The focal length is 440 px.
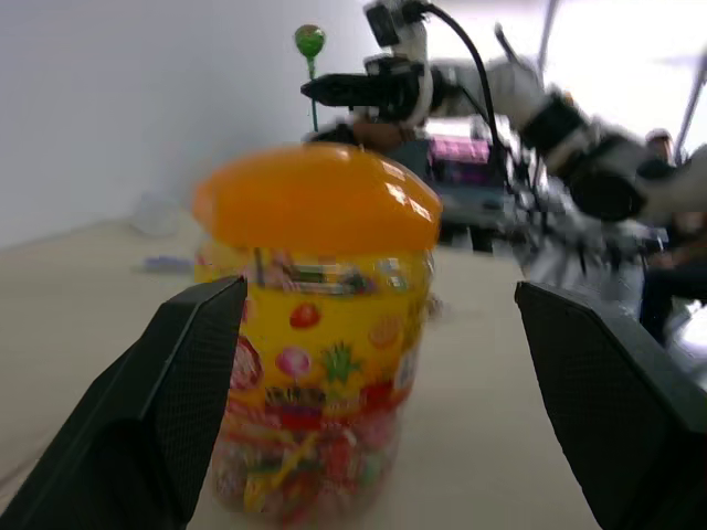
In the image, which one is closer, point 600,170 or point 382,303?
point 382,303

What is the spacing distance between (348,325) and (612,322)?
4.49 inches

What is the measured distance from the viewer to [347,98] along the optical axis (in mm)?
406

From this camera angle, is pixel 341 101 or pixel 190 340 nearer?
pixel 190 340

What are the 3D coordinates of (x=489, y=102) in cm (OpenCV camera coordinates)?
(13.5, -16.3, 42.8)

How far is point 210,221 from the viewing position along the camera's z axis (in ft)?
0.584

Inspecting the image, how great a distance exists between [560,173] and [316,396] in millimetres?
357

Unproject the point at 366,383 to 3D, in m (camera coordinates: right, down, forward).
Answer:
(0.006, 0.050, 0.186)

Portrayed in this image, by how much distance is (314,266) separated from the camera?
0.560ft

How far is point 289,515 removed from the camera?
211mm

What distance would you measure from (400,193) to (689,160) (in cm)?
33.5

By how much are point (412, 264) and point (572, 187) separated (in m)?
0.305

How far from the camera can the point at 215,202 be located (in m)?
0.175

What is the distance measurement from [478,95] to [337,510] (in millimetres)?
387

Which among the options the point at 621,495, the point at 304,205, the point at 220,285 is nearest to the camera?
the point at 621,495

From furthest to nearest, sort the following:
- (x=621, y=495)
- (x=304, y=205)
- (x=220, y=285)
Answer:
(x=304, y=205) → (x=220, y=285) → (x=621, y=495)

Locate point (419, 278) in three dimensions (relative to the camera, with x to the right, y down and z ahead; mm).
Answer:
(30, 5, 196)

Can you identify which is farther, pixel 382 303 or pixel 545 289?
pixel 382 303

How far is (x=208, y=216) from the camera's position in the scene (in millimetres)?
179

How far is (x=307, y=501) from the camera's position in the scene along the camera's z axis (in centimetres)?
21.0

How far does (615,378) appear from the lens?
6.5 cm

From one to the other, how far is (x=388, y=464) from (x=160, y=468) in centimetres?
21.2

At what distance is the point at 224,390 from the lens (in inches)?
3.38
